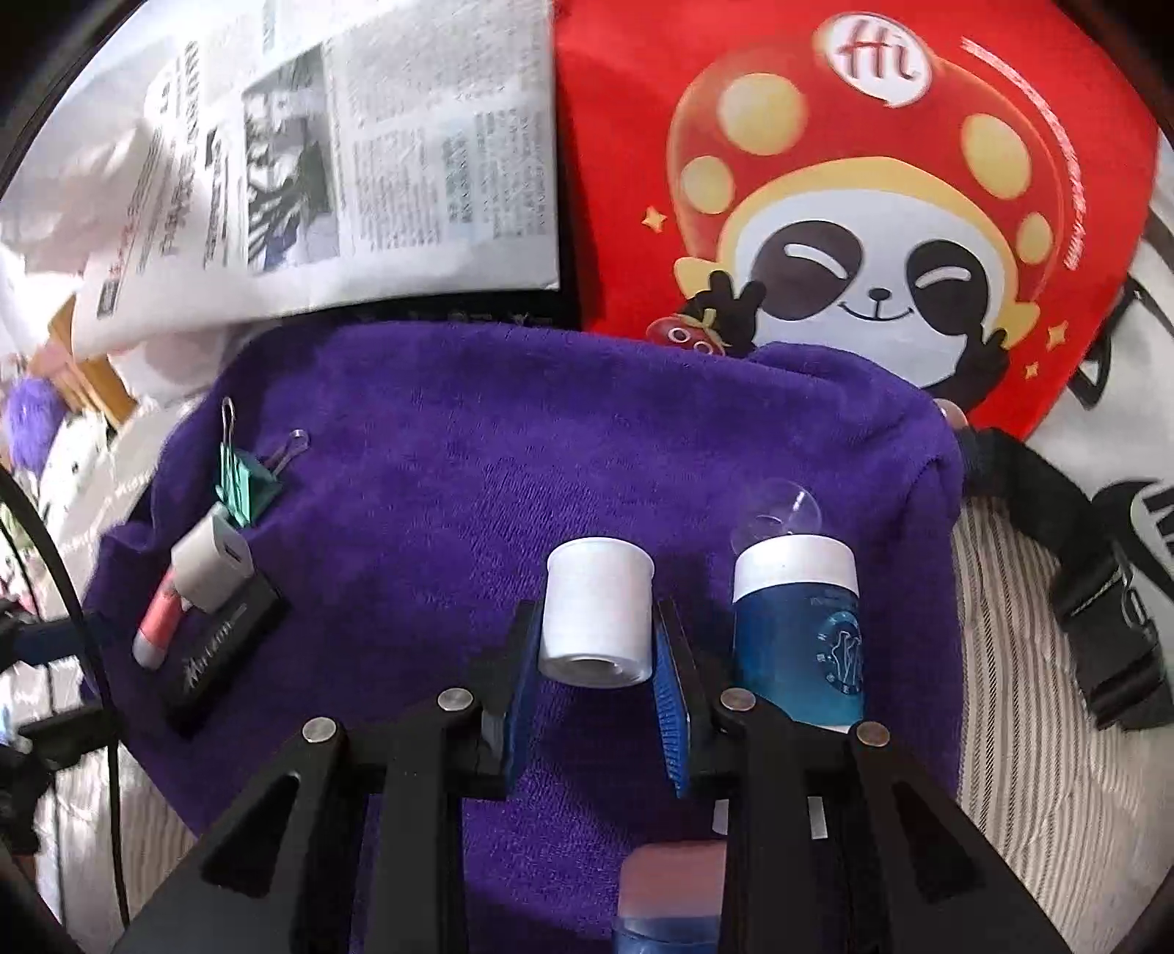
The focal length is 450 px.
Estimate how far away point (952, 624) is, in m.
0.092
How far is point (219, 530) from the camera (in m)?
0.131
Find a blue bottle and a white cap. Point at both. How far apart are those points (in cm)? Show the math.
Blue bottle: at (795, 630), depth ≈ 9.3 cm
White cap: at (599, 621), depth ≈ 10.2 cm
Difference across the image ≈ 4.5 cm
Depth difference = 10.2 - 9.3 = 0.9 cm
Distance = sqrt(difference across the image^2 + depth difference^2) = sqrt(4.5^2 + 0.9^2) = 4.6 cm
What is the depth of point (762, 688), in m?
0.088
